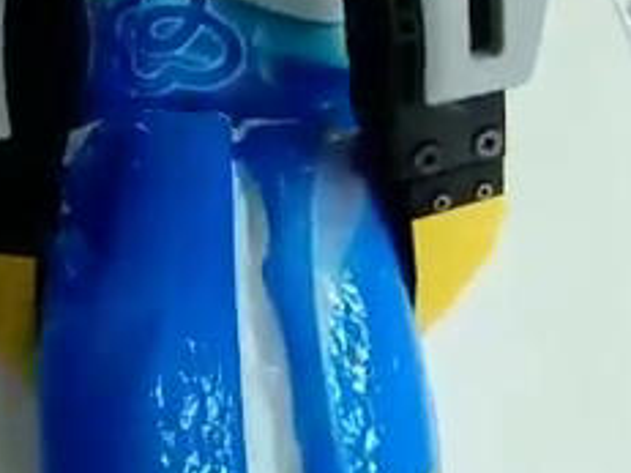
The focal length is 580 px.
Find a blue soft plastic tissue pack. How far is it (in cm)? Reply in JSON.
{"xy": [239, 447], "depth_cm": 8.0}
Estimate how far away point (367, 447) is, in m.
0.085
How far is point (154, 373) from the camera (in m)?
0.084
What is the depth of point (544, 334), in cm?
19.4
